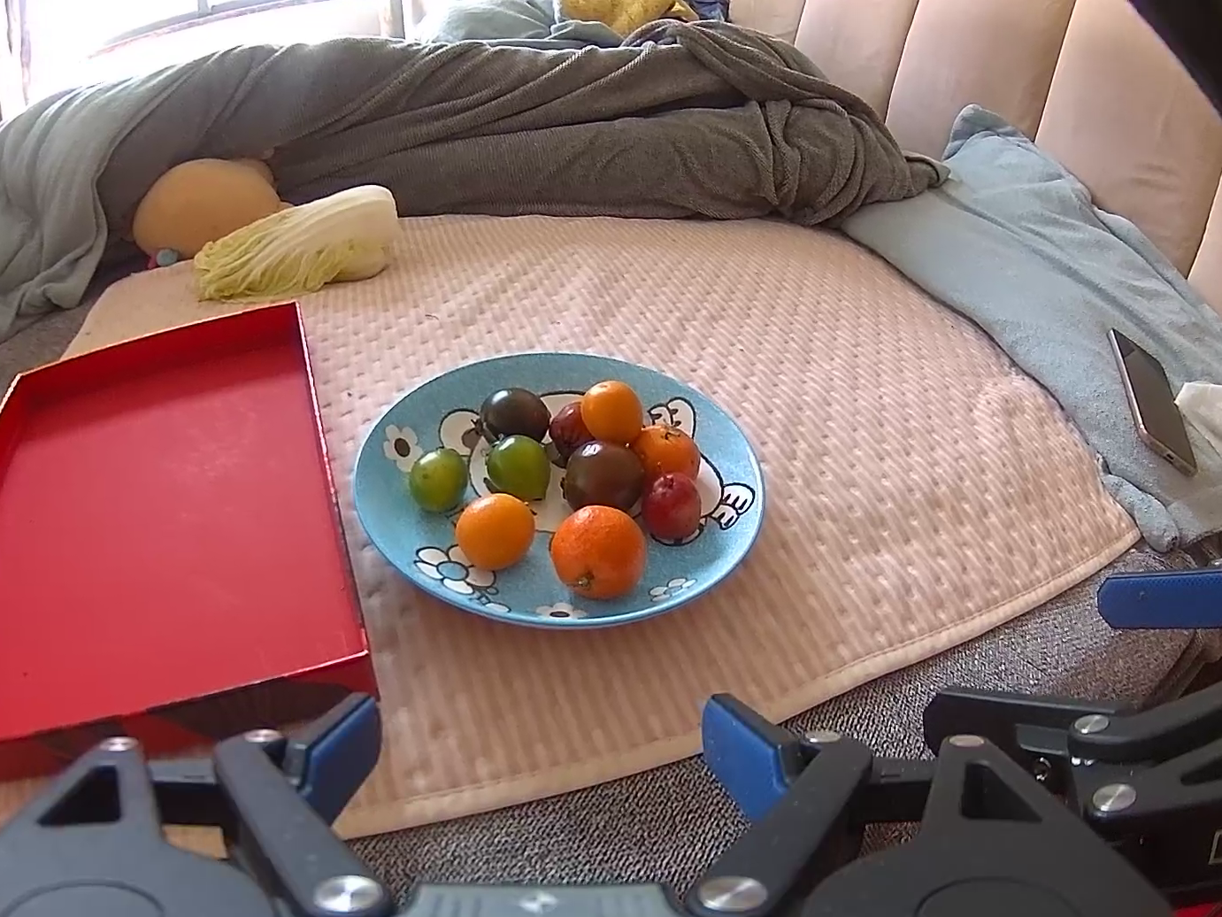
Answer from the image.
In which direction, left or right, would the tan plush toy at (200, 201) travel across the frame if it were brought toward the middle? right
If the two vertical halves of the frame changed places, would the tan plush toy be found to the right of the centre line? yes
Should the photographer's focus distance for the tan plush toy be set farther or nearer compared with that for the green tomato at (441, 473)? farther
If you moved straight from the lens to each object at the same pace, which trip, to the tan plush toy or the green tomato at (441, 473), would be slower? the tan plush toy
